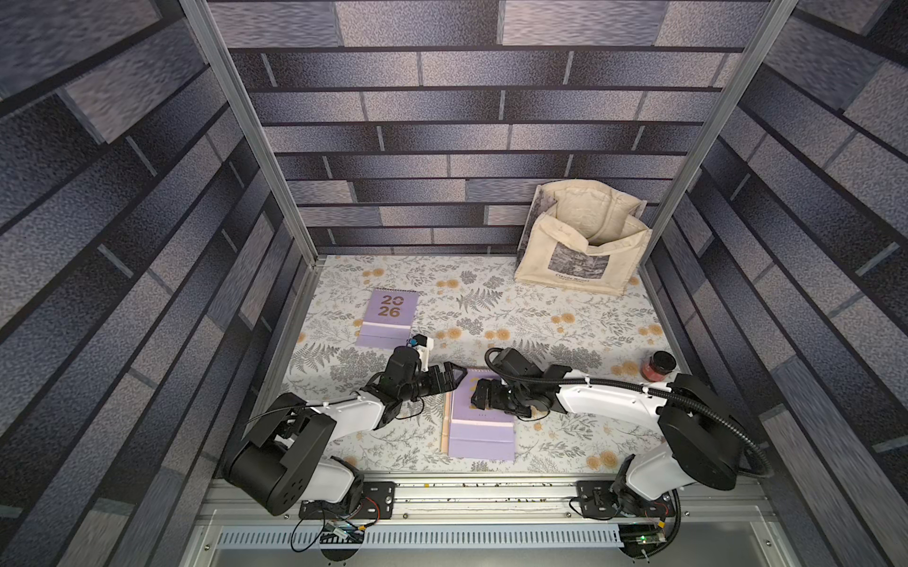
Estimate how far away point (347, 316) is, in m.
1.075
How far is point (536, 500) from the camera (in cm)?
77.3
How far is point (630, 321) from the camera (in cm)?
106.5
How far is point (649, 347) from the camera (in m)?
1.002
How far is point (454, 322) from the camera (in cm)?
106.2
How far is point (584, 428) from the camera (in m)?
0.860
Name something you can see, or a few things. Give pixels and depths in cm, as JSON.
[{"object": "red jar black lid", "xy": [660, 363], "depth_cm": 92.1}, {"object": "aluminium base rail", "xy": [545, 515], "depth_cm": 74.6}, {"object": "cream canvas tote bag", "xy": [590, 236], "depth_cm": 113.5}]
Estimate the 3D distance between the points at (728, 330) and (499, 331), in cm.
58.1
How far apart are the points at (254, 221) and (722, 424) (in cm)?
107.6
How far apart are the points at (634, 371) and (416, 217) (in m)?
0.813
